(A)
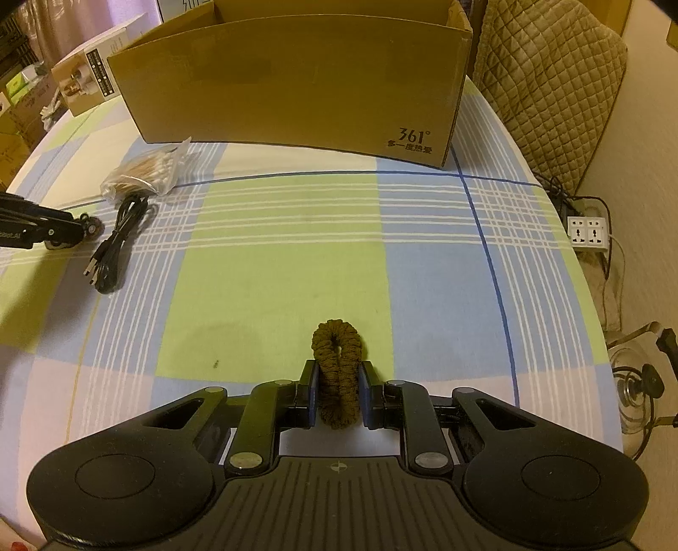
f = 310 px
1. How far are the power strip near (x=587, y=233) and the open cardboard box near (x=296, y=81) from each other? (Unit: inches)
26.4 in
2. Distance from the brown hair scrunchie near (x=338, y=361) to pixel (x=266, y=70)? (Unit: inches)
8.8 in
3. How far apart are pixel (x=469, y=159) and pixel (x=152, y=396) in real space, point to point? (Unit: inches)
12.8 in
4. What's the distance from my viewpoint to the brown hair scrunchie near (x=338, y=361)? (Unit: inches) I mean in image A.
5.8 in
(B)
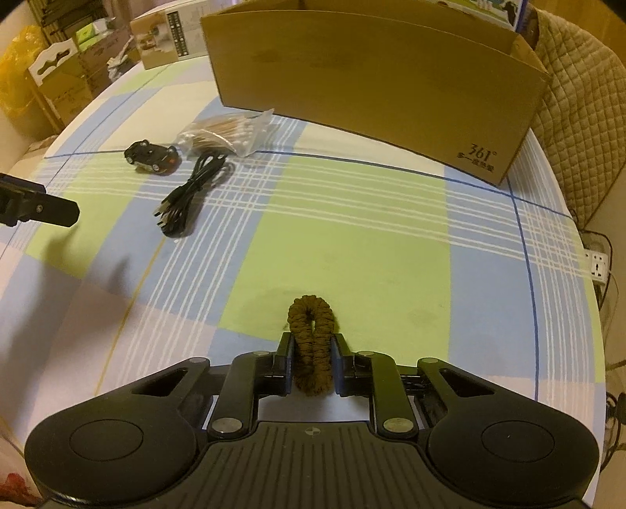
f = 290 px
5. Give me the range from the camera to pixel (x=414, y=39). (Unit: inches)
6.4 in
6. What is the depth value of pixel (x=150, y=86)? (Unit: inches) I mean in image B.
15.5 in
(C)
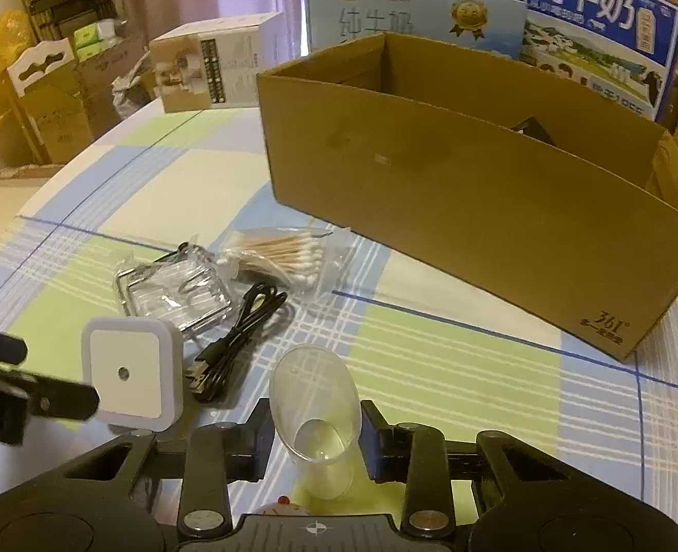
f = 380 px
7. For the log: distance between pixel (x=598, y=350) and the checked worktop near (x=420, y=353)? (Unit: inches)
5.8 in
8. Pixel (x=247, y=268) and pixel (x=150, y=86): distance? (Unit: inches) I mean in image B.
18.0 in
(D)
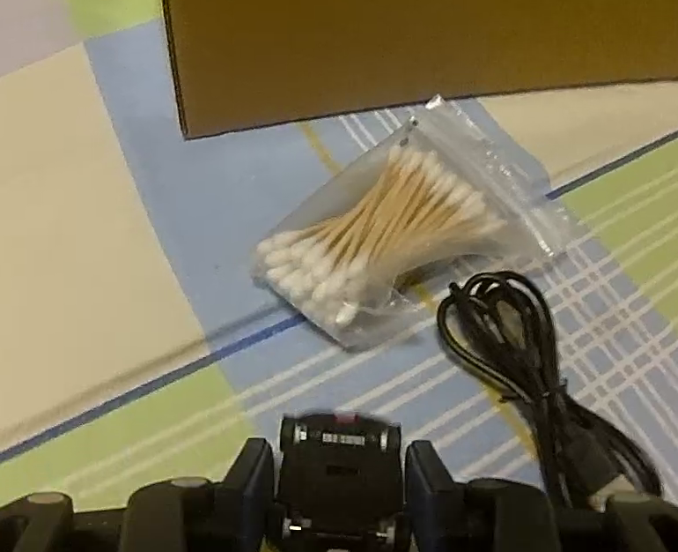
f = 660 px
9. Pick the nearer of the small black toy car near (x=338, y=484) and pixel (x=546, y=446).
the small black toy car near (x=338, y=484)
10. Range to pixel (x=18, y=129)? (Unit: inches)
9.7 in
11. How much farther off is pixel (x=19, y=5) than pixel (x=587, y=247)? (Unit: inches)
2.3 in
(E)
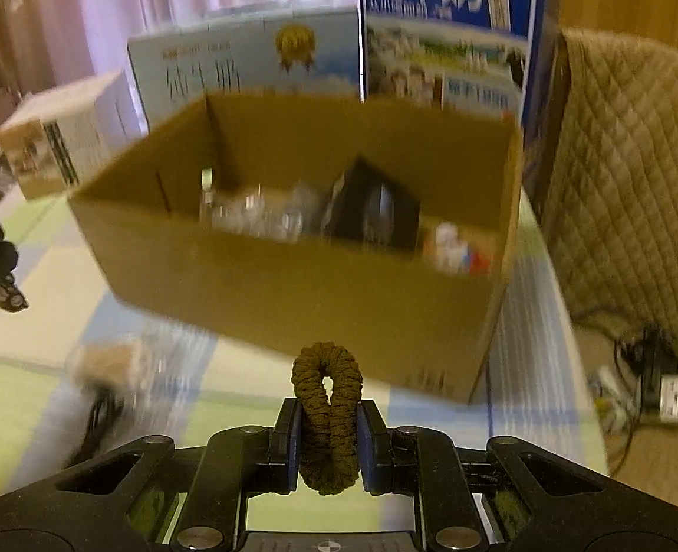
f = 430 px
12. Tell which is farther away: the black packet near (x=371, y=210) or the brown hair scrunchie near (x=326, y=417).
the black packet
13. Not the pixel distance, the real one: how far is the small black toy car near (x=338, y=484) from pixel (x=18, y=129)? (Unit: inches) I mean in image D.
8.0 in
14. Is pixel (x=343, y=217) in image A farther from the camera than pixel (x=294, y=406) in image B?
yes
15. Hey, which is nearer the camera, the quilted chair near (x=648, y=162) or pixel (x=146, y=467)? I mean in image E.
pixel (x=146, y=467)
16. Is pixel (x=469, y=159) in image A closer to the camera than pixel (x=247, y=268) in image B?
no
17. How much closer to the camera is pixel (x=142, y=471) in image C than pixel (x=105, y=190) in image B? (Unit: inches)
7.6 in
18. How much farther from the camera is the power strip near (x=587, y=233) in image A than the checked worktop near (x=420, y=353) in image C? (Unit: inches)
11.3 in
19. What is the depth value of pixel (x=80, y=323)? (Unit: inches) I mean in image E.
15.2 in
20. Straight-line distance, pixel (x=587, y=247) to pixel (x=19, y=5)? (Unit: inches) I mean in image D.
11.8 in
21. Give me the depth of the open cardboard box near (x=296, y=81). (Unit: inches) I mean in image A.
8.2 in
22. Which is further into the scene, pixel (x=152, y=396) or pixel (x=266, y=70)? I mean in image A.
pixel (x=266, y=70)
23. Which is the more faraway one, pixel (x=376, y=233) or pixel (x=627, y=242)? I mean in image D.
pixel (x=627, y=242)
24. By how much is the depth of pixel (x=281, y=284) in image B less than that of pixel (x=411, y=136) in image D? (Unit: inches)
1.4 in
